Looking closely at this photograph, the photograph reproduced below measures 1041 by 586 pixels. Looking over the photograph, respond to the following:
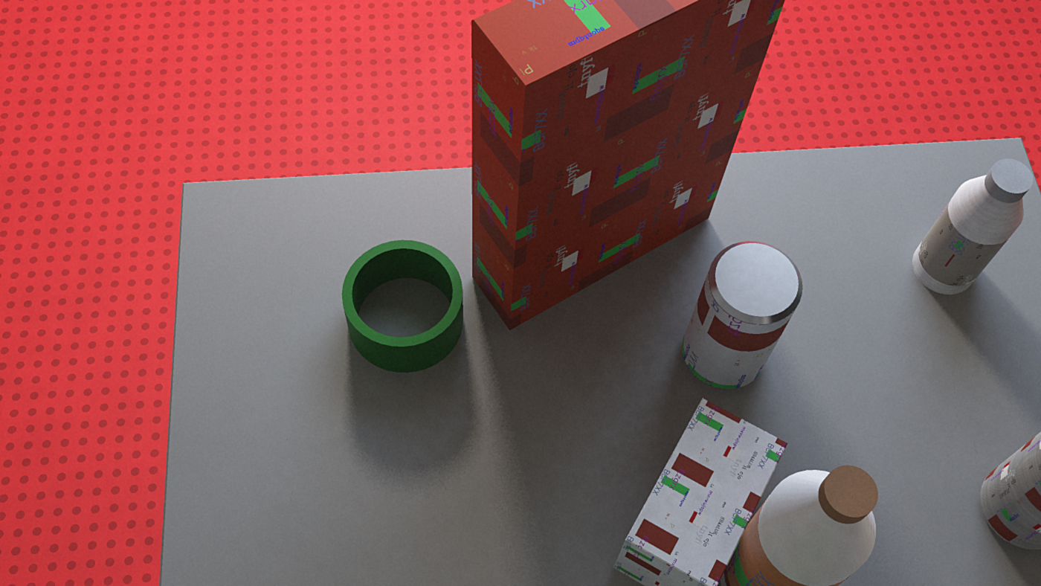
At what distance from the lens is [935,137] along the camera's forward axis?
1792mm

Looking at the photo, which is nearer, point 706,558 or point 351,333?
point 706,558

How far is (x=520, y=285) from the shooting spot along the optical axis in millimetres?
839

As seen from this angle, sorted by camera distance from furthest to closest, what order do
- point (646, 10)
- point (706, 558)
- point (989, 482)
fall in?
1. point (989, 482)
2. point (706, 558)
3. point (646, 10)

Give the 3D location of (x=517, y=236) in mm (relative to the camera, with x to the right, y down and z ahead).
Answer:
(-2, -39, 769)

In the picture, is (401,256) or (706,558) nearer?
(706,558)

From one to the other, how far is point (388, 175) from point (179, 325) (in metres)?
0.21

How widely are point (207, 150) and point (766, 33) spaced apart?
117.9cm

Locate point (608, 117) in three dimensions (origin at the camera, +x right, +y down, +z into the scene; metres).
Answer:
(0.055, -0.109, 0.709)

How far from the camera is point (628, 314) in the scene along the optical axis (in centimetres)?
90.8

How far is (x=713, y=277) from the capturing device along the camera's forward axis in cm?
78.9

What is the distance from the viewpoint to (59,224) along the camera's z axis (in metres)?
1.66

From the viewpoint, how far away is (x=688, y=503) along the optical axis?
760 mm

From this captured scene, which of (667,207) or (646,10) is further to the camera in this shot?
(667,207)

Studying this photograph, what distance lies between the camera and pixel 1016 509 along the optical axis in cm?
79.4

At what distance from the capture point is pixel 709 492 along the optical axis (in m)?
0.76

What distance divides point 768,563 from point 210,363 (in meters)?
0.45

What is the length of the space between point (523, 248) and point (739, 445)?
202mm

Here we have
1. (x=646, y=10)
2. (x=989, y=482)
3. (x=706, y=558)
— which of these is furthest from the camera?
(x=989, y=482)

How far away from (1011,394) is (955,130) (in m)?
1.02

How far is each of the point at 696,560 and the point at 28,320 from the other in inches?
46.23

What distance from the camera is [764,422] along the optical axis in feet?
2.85

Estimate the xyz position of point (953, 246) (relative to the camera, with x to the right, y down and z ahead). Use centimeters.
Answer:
(33.4, -3.6, 87.5)
